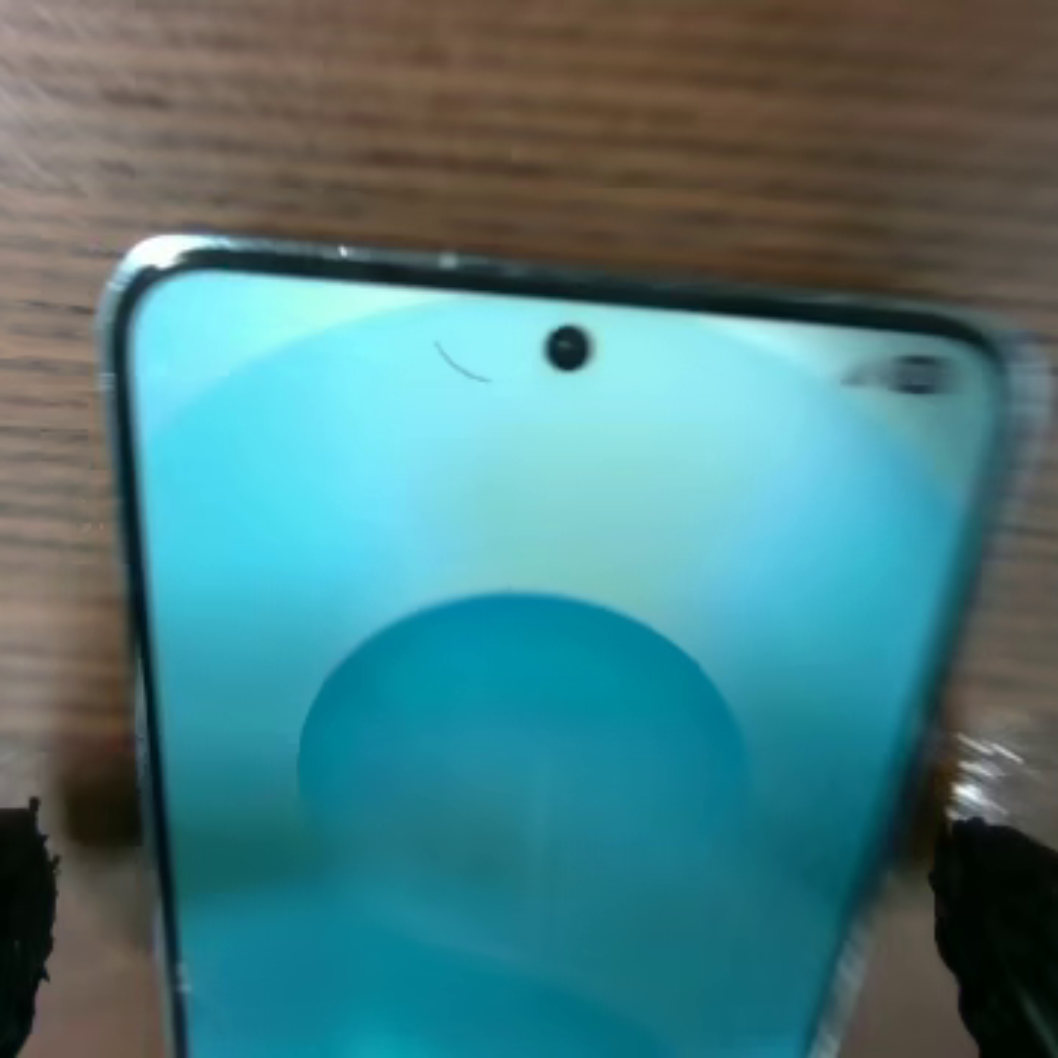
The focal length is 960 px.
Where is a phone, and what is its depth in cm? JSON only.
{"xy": [559, 515], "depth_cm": 8.1}
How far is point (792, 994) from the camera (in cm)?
10.4
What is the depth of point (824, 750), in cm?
9.1
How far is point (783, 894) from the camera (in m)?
0.098
